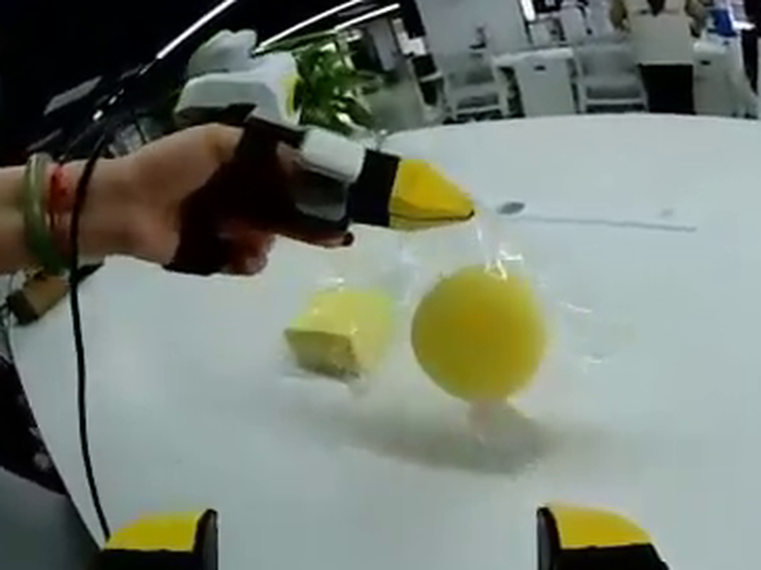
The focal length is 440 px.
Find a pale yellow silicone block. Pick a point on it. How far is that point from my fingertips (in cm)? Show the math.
Where the fingertips would meet: at (412, 500), depth ≈ 12.8 cm
Pale yellow silicone block: at (338, 338), depth ≈ 37.4 cm
Ahead = object depth - fingertip depth = 37.4 - 12.8 = 24.6 cm
Right of the fingertips ≈ -4.3 cm
Down from the fingertips ≈ -4.0 cm
Distance = √(ahead² + right² + down²) = √(24.6² + (-4.3)² + (-4.0)²) = 25.3 cm
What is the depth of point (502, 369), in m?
0.24
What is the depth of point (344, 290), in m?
0.44
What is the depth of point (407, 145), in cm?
109.7
